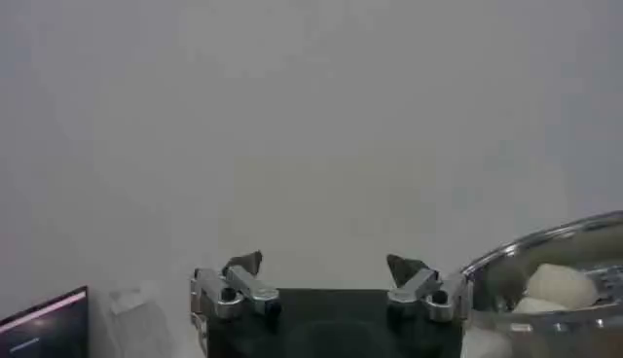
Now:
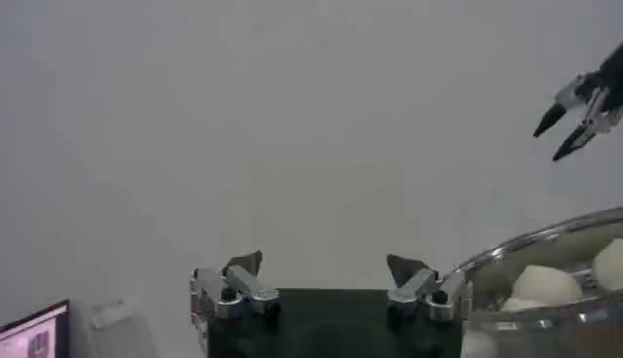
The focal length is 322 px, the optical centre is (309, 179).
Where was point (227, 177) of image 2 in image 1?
[239, 169]
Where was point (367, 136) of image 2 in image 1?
[380, 129]
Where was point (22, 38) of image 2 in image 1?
[37, 29]
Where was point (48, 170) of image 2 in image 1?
[64, 161]
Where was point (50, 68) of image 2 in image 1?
[64, 59]
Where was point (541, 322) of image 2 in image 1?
[557, 326]
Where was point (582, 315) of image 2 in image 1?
[599, 321]
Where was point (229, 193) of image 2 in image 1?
[241, 185]
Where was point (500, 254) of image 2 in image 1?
[514, 251]
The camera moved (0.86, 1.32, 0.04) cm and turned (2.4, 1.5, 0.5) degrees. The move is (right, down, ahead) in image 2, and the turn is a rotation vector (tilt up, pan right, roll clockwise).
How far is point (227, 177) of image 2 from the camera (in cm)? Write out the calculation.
Same point in image 1: (239, 169)
Lens distortion: small
Without the rotation = (239, 169) rotated by (-2.4, -1.5, -0.5) degrees = (230, 183)
Parallax in y = 183 - 177 = 6 px, too small to triangulate
Depth ~ 68.8 cm
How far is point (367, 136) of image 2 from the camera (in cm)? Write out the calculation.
Same point in image 1: (380, 129)
Lens distortion: small
Without the rotation = (380, 129) rotated by (-2.4, -1.5, -0.5) degrees = (370, 142)
Parallax in y = 142 - 136 = 6 px, too small to triangulate
Depth ~ 68.8 cm
